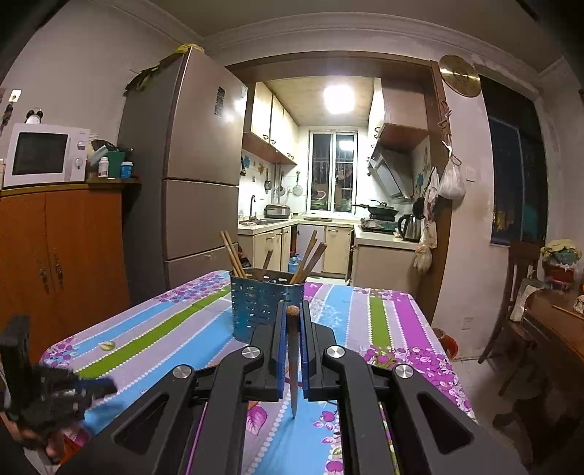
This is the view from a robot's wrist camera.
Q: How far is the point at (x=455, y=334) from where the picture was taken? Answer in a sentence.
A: I'd estimate 1191 mm.
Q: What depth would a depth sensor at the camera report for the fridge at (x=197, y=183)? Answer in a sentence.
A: It's 968 mm away.
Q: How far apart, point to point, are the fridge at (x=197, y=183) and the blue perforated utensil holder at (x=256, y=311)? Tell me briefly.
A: Approximately 799 mm.
